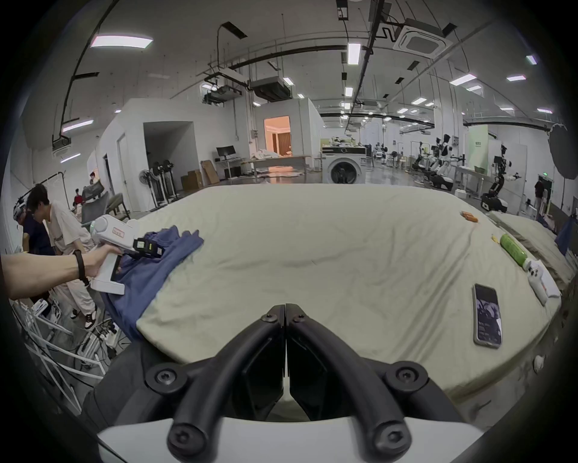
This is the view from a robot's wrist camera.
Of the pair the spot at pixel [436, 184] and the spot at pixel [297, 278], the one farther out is the spot at pixel [436, 184].
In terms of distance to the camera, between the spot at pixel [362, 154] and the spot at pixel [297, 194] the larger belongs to the spot at pixel [362, 154].
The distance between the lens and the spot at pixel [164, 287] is 12.3 inches.
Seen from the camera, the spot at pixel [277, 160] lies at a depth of 85.8 inches.
